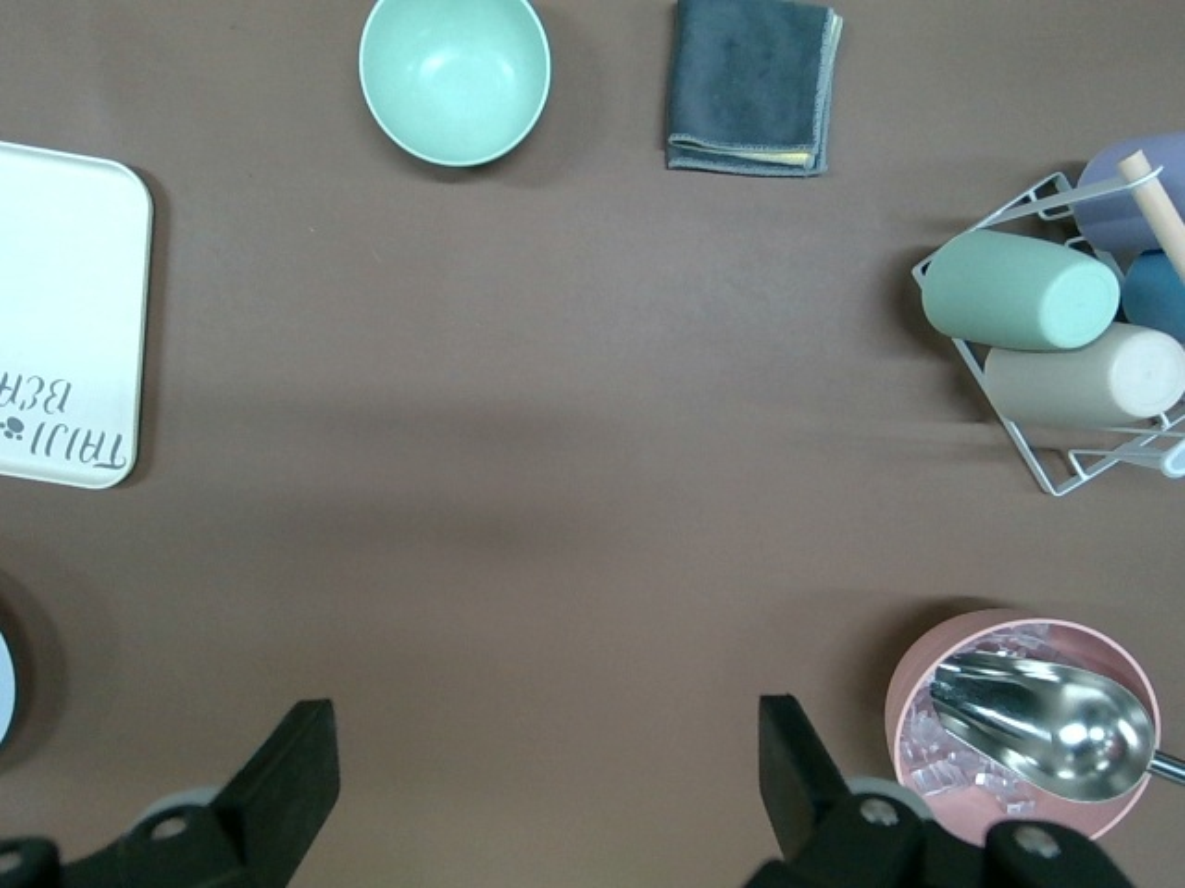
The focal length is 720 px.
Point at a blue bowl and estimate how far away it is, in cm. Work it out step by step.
Position in the image: (454, 73)
Edges: (361, 83), (548, 83)
Size in the image = 548 - 361 = 187 px
Physical size ≈ 13.7 cm
Distance = focal length * physical size / size in the image = 720 * 13.7 / 187 = 52.7 cm
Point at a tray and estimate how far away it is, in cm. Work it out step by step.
Position in the image: (76, 213)
Edges: (75, 156), (75, 485)
Size in the image = 485 - 156 = 329 px
Physical size ≈ 26.5 cm
Distance = focal length * physical size / size in the image = 720 * 26.5 / 329 = 58.0 cm
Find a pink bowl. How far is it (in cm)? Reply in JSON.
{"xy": [965, 813], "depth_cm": 58.2}
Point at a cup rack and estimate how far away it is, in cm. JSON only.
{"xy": [1039, 202], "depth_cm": 51.8}
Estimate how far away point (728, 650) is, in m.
0.62
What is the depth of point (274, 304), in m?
0.58
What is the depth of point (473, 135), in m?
0.55
